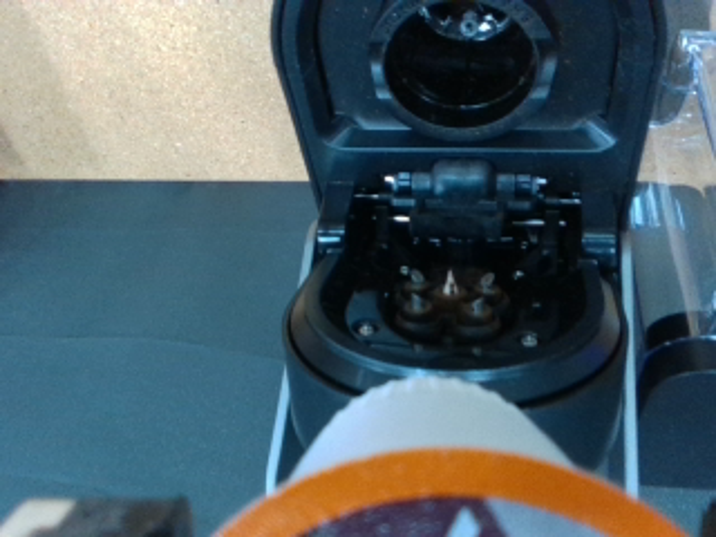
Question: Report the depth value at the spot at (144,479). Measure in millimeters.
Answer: 497 mm.

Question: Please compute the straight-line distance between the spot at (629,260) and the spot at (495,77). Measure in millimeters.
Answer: 80 mm.

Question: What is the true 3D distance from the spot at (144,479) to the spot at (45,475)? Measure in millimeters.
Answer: 77 mm.

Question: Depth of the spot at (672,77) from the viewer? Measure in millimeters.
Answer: 350 mm.

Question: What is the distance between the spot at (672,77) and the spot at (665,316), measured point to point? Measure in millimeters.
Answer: 135 mm.

